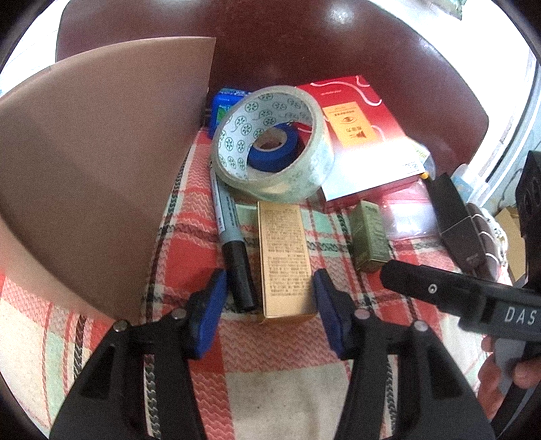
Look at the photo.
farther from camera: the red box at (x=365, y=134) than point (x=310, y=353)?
yes
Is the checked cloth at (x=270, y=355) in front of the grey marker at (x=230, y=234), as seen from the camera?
yes
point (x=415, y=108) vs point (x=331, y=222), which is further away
Point (x=415, y=108) is the more distant one.
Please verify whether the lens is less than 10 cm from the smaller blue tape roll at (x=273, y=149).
no
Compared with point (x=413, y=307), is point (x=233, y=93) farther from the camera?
yes
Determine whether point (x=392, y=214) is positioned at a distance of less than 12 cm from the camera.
no
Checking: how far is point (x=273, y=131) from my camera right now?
Around 18.5 cm.
